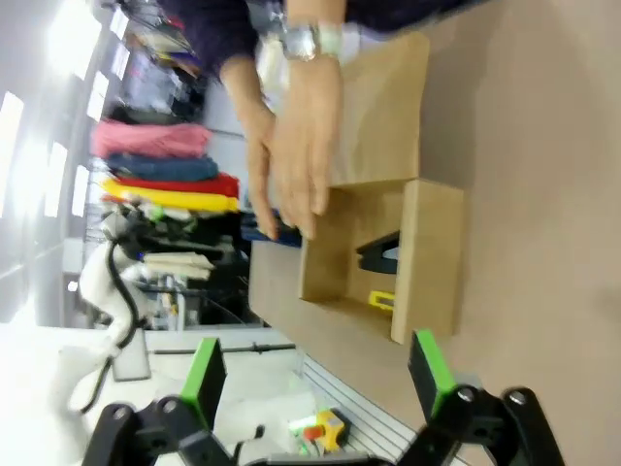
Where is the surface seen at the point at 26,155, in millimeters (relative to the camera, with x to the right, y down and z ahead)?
(-3166, -932, 2917)

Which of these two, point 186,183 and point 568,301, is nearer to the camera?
point 568,301

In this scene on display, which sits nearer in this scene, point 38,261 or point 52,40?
point 52,40

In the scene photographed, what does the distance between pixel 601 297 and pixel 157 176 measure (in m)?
1.904

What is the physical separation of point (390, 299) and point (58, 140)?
5378 mm

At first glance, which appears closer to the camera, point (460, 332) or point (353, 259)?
point (460, 332)

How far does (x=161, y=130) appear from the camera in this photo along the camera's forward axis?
1848mm

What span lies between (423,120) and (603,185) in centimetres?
27.2

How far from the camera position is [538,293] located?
11.98 inches

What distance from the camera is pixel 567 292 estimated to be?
275 mm

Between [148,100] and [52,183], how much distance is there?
135.85 inches

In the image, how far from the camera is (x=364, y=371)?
0.539m

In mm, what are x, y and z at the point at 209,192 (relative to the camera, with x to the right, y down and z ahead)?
(-557, -256, 1859)

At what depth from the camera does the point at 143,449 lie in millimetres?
88

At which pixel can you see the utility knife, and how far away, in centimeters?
[381, 300], 51.6 centimeters

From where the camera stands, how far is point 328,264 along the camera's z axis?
1.904 feet

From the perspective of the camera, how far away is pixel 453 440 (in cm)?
8.1

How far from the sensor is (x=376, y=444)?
676 mm
